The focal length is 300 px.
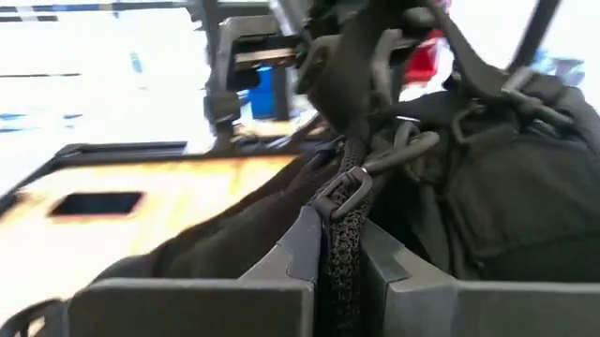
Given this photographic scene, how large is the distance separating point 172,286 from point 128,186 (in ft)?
2.22

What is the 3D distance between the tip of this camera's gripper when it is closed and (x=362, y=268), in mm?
36

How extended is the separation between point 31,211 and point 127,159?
198 mm

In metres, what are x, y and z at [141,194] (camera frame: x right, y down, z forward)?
(-0.320, 0.045, 0.597)

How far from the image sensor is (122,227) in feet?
1.68

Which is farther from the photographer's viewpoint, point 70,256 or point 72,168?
point 72,168

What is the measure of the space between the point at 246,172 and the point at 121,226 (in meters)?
0.26

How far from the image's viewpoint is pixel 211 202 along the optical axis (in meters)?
0.57

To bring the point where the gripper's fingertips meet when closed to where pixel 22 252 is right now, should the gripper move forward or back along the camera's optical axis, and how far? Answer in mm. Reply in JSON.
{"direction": "forward", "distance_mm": 356}

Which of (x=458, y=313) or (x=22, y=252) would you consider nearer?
(x=458, y=313)

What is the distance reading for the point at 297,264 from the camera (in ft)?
0.21

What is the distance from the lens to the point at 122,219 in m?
0.53

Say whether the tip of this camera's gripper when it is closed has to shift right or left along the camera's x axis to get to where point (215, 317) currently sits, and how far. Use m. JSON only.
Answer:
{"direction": "left", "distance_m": 0.020}

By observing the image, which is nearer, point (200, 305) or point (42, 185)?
point (200, 305)

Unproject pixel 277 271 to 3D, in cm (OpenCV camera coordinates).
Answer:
(-0.5, 2.1, 6.2)

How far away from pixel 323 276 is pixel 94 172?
746mm

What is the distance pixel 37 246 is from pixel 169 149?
1.030 feet

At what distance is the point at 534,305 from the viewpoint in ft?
0.11

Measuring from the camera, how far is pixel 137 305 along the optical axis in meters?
0.04

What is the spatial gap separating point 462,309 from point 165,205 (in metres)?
0.60

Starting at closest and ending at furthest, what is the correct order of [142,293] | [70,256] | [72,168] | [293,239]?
[142,293], [293,239], [70,256], [72,168]

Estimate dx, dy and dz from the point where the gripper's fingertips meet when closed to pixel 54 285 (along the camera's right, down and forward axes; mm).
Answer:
(-354, 139, 306)

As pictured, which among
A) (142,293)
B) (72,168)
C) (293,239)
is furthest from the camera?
(72,168)

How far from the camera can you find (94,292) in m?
0.03

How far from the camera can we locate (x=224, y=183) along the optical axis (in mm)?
628

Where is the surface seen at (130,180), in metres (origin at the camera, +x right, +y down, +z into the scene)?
(-0.364, 0.019, 0.638)

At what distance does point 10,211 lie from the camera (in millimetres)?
554
